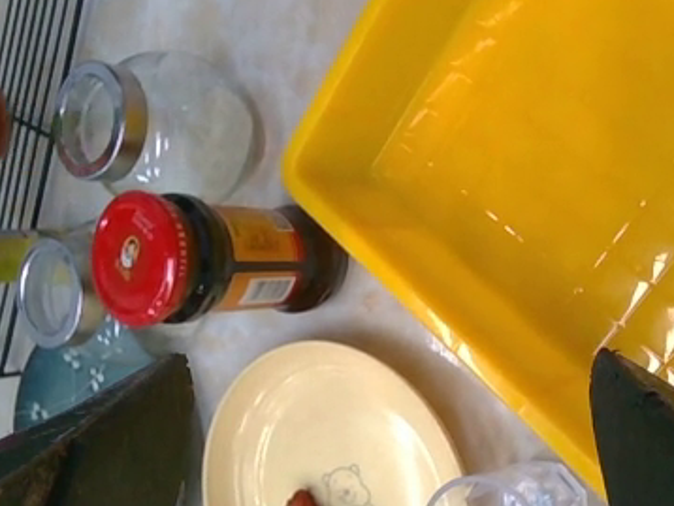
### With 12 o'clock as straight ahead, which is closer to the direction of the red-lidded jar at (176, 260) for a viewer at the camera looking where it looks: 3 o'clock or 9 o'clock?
9 o'clock

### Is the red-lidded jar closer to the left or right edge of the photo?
left

